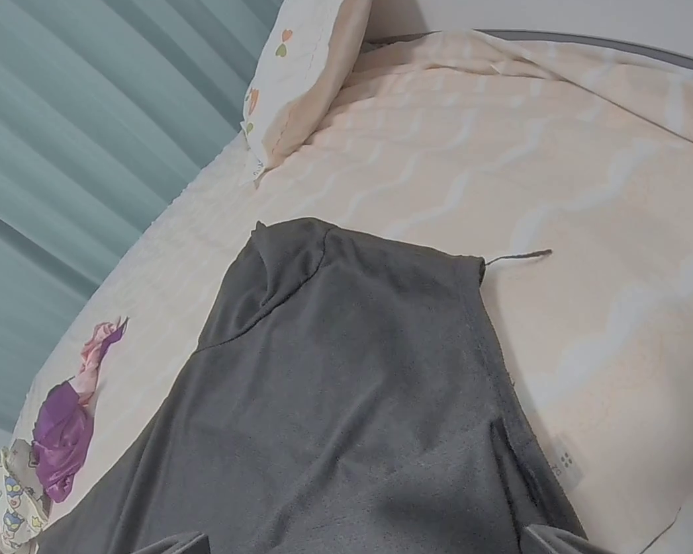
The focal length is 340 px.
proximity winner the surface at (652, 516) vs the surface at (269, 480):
The surface at (652, 516).
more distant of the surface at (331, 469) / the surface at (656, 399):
The surface at (331, 469).
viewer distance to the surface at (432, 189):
26.4 cm.
